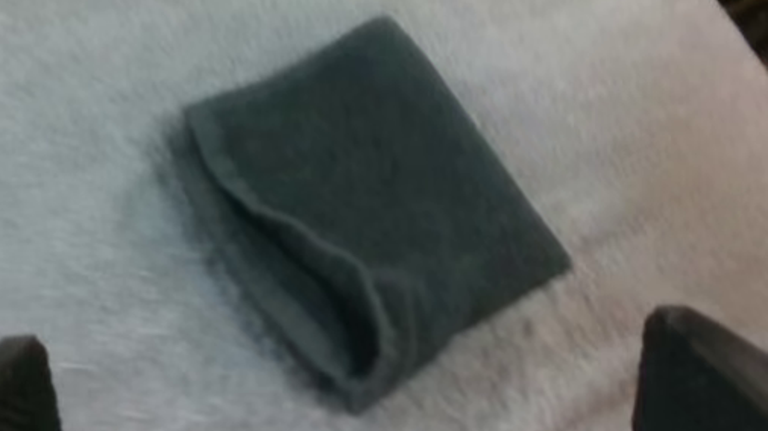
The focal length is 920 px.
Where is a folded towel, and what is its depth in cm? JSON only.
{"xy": [366, 201], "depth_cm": 38.3}
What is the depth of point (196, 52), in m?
0.37
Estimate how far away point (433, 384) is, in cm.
36.5
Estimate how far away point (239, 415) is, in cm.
33.1
